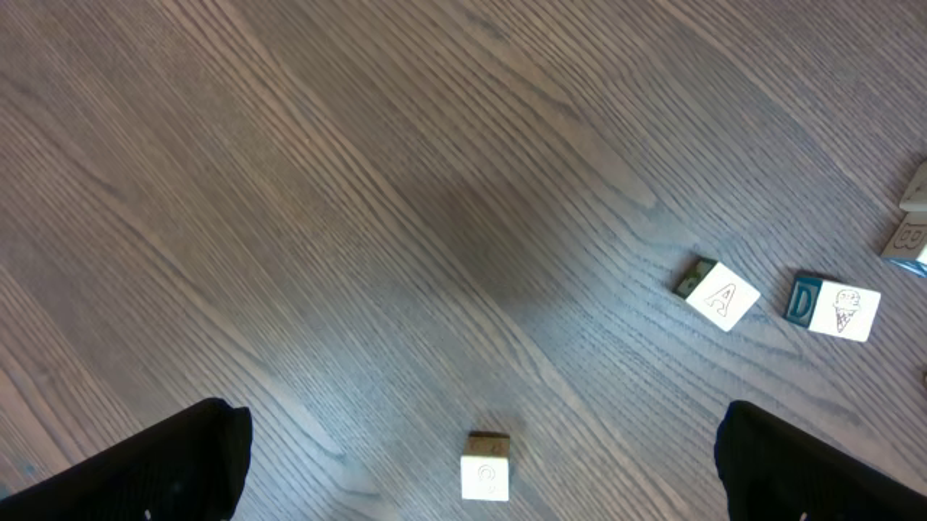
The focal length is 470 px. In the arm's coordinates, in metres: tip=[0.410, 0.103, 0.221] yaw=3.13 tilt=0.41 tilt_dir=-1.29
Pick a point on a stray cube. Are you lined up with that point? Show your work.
Stray cube: at (484, 460)
Going straight down, the gripper lands at: (506, 290)
Offset right in the image ~ -0.012 m
Offset up in the image ~ -0.107 m
Image right, in the arm's axes = (cos(yaw), sin(yaw)) = (cos(3.13), sin(3.13)) = (-1.000, 0.012)
Image up, in the arm's axes = (-sin(yaw), cos(yaw)) = (-0.012, -1.000)
Move = offset right * image right + offset up * image up = -0.012 * (-1.000, 0.012) + (-0.107) * (-0.012, -1.000) = (0.013, 0.107) m
New position = tip + move = (0.410, 0.103) + (0.013, 0.107) = (0.423, 0.210) m
Length of the move = sqrt(0.013**2 + 0.107**2) = 0.108 m
Lined up (within 0.02 m)? 0.108 >= 0.02, so no
